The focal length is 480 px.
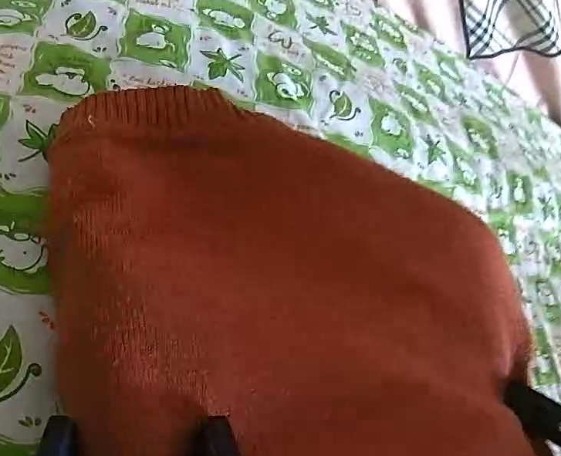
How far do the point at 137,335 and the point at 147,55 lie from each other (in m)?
0.175

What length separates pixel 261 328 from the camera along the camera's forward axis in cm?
15.5

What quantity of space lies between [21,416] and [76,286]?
0.139 feet

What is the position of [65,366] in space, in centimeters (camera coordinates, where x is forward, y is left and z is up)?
(11.9, 5.9, -3.8)

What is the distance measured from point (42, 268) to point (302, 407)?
0.322 feet

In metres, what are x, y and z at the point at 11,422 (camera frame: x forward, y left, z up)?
(0.110, 0.074, -0.054)

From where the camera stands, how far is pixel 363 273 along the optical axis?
0.196 meters

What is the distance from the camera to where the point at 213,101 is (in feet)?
0.679

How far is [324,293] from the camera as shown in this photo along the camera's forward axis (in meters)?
0.180

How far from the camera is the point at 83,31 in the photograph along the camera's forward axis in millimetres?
230

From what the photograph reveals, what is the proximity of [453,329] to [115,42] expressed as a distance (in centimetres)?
22.3

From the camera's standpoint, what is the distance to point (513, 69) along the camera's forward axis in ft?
1.772

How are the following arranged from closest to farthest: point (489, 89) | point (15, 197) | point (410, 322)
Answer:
1. point (15, 197)
2. point (410, 322)
3. point (489, 89)

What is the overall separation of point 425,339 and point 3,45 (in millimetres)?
240

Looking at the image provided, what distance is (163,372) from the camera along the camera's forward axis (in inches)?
4.88

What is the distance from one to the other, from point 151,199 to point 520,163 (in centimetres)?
38.8

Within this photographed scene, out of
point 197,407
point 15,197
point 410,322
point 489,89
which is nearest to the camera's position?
point 197,407

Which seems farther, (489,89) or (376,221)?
(489,89)

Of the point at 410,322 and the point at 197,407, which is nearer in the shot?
the point at 197,407

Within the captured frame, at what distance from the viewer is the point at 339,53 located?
0.354 meters

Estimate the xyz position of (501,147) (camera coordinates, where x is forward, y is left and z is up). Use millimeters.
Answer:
(421, -216, 82)

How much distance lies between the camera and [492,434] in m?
0.178

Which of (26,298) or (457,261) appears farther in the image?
(457,261)
